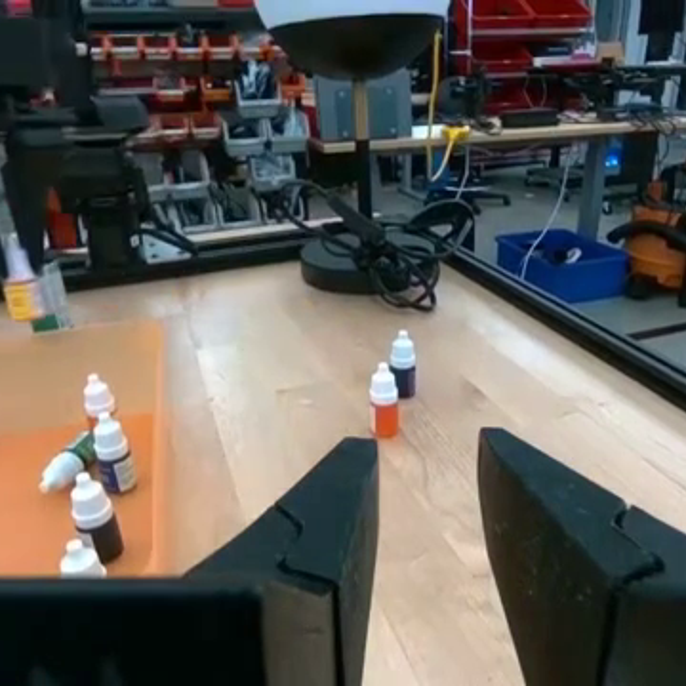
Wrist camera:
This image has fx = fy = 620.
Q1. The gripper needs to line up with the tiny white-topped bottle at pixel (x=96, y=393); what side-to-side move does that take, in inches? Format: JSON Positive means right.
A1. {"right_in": -6.8}

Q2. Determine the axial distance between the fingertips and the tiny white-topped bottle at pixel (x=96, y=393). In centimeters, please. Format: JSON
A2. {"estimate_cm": 23.5}

